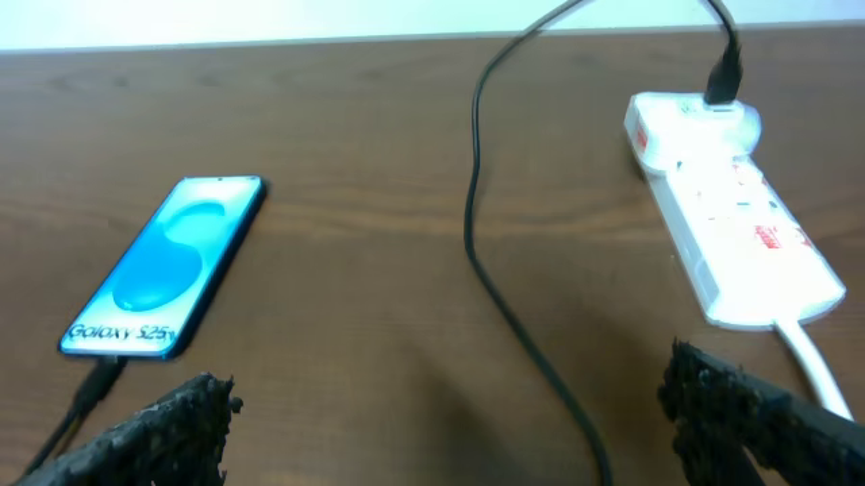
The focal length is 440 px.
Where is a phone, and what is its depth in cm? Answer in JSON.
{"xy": [137, 321], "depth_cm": 25.6}
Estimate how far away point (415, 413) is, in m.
0.22
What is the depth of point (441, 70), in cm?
47.4
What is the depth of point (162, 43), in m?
0.59
